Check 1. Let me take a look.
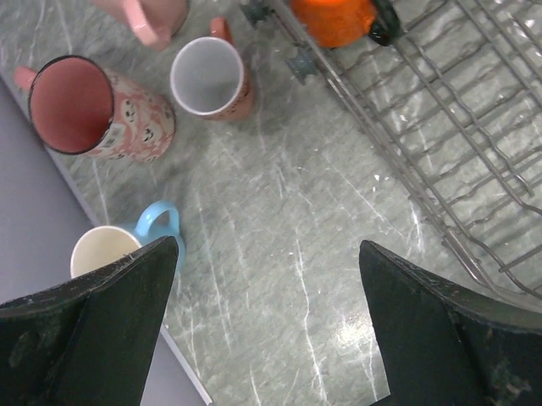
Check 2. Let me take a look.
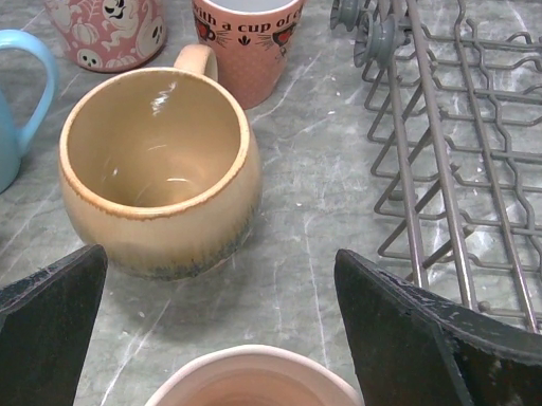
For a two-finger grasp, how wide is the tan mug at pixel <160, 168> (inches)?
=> I'd estimate 3 in.
